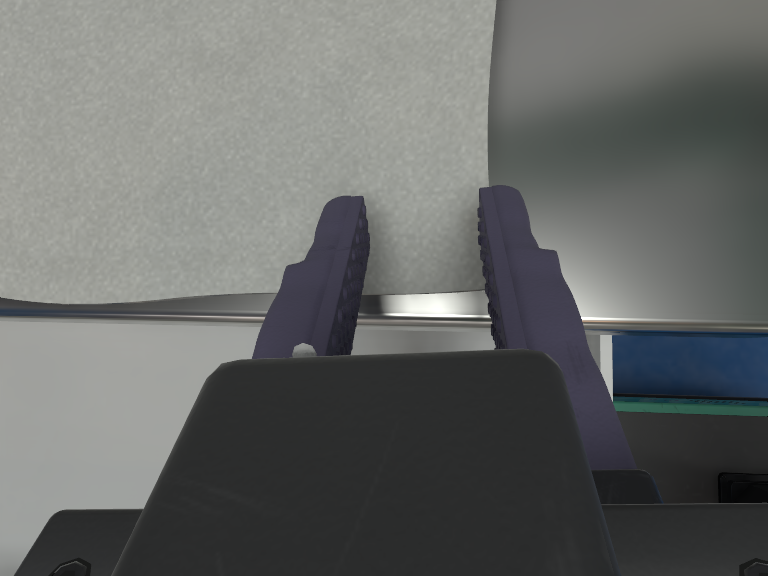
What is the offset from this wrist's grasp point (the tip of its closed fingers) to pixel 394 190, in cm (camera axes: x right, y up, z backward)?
(-0.7, 1.5, -4.1)

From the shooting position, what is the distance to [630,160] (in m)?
0.21

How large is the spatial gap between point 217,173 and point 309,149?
0.115 feet

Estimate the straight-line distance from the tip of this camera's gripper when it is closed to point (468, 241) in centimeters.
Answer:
4.0

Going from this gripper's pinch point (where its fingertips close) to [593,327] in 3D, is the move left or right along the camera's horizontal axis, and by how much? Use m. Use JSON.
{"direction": "right", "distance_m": 0.061}

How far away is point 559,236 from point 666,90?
0.06m

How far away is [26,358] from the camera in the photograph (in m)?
0.49

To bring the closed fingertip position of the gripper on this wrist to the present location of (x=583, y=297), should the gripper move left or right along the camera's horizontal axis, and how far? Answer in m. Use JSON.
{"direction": "right", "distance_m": 0.057}

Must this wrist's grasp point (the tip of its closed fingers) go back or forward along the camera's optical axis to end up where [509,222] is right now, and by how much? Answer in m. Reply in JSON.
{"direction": "back", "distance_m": 0.027}

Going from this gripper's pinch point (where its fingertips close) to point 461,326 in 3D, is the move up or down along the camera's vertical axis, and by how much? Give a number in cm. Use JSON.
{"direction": "down", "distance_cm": 3.3}

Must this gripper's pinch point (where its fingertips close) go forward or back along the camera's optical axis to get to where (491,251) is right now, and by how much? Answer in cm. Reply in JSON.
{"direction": "back", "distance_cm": 3.7}

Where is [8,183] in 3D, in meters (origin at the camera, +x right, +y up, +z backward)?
(-0.142, 0.040, -0.223)

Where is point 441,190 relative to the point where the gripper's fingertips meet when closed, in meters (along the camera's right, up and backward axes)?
(0.009, 0.014, -0.039)

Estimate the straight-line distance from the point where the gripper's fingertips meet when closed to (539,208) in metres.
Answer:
0.06

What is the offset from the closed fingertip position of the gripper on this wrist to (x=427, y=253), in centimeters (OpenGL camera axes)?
(0.4, -0.8, -3.6)

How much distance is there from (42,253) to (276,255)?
0.09 m

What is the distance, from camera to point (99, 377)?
1.585 feet

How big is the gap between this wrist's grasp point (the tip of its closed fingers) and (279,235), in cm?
6.5

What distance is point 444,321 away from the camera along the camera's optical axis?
0.679 feet

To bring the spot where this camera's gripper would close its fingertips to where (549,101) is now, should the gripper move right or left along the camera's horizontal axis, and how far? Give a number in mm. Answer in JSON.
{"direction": "right", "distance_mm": 48}
